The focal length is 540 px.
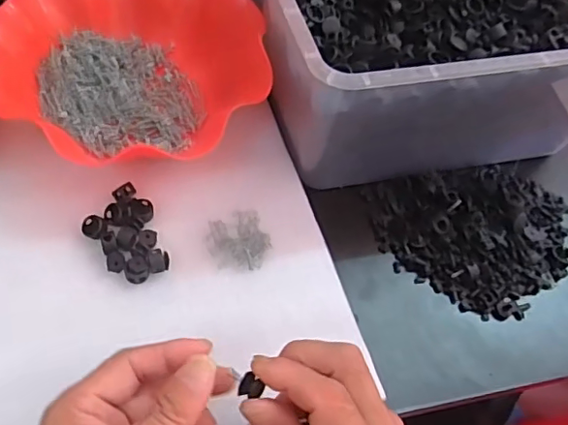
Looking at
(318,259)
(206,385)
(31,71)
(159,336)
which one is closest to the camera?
(206,385)

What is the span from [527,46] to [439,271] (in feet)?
0.555

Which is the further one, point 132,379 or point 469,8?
point 469,8

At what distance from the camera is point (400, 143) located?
43.8cm

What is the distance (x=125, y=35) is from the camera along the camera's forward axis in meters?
0.493

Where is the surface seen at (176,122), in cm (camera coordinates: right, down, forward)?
(-9.1, -7.6, 44.9)

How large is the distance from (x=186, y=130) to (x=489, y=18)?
0.871 feet

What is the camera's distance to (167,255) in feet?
1.232

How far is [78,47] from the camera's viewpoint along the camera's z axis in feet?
1.514

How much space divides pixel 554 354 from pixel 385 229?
144mm

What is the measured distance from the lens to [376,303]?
40.2cm

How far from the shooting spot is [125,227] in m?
0.384

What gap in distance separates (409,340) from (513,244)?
0.118 meters

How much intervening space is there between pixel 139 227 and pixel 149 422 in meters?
0.176

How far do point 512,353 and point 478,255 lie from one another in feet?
0.240

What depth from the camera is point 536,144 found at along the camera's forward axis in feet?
1.632

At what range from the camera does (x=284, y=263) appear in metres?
0.392

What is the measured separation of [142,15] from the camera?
1.612ft

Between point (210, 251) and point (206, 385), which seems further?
point (210, 251)

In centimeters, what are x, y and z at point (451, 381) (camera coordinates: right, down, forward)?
(11.0, 11.4, 38.0)

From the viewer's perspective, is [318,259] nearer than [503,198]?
Yes

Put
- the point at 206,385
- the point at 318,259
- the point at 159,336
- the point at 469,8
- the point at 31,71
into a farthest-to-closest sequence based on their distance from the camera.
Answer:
the point at 469,8, the point at 31,71, the point at 318,259, the point at 159,336, the point at 206,385

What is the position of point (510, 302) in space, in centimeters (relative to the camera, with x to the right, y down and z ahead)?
(16.2, 6.6, 41.6)
